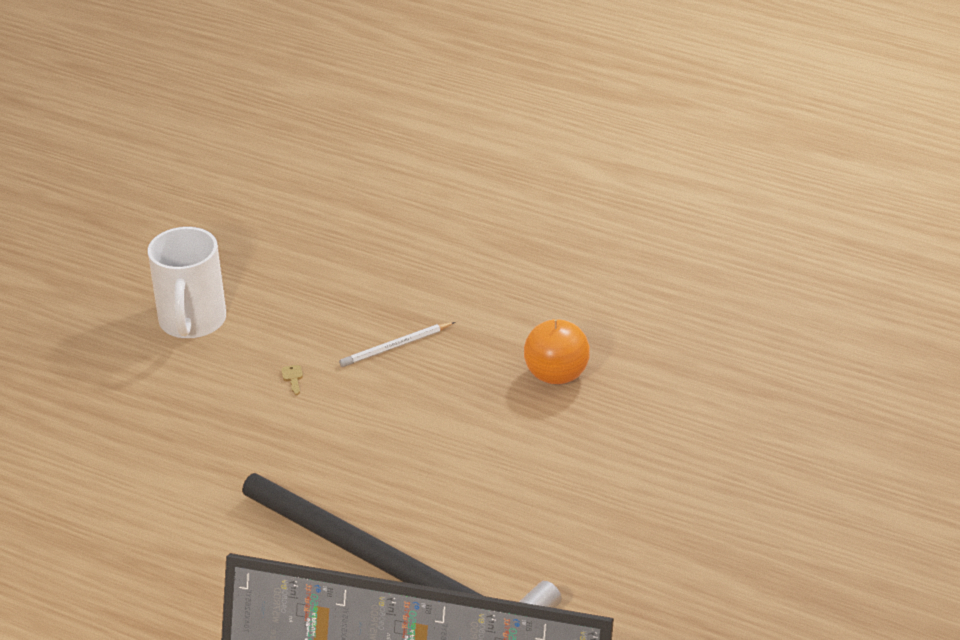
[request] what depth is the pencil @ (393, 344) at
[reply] About 2.78 m.
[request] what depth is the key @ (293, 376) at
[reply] About 2.75 m.
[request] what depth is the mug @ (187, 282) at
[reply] About 2.76 m.
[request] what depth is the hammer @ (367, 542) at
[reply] About 2.52 m.
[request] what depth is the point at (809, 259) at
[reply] About 2.87 m.
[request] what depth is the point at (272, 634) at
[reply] About 2.27 m.
